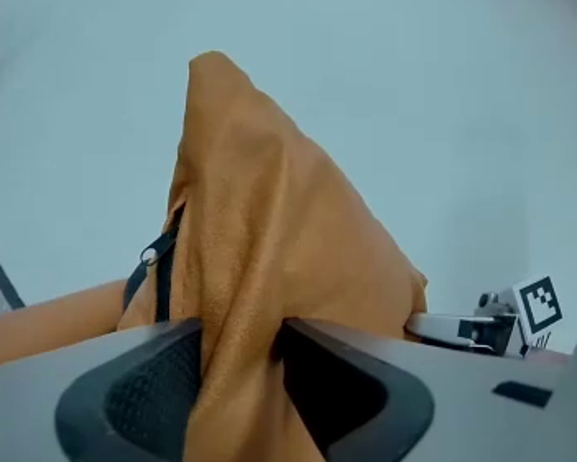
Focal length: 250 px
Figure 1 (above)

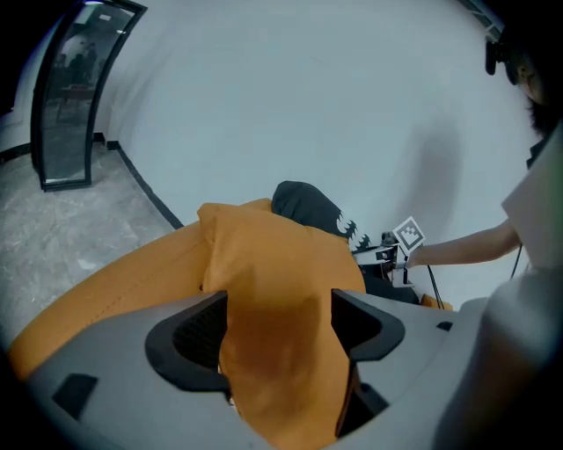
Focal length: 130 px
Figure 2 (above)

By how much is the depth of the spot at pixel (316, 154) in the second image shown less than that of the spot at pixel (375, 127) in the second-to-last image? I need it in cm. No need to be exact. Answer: 19
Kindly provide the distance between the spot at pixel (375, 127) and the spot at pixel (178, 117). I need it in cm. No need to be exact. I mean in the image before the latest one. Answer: 51
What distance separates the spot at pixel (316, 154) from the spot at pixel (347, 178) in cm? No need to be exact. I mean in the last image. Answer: 13
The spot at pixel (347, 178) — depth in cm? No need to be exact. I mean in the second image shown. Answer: 40
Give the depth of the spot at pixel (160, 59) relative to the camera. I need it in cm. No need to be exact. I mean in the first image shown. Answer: 55
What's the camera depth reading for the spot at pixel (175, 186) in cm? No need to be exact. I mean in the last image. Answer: 58
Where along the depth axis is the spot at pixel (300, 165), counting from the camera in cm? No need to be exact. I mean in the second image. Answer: 42
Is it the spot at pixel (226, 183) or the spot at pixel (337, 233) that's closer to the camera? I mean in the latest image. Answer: spot at pixel (337, 233)
